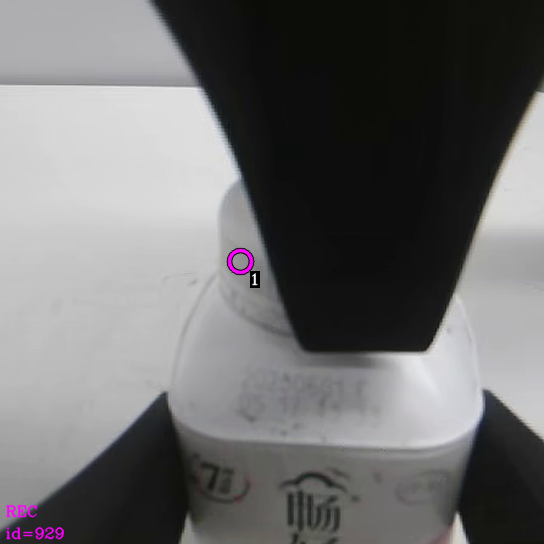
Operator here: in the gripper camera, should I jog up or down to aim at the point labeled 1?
up

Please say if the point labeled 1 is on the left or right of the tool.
left

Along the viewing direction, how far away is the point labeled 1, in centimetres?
around 10 cm

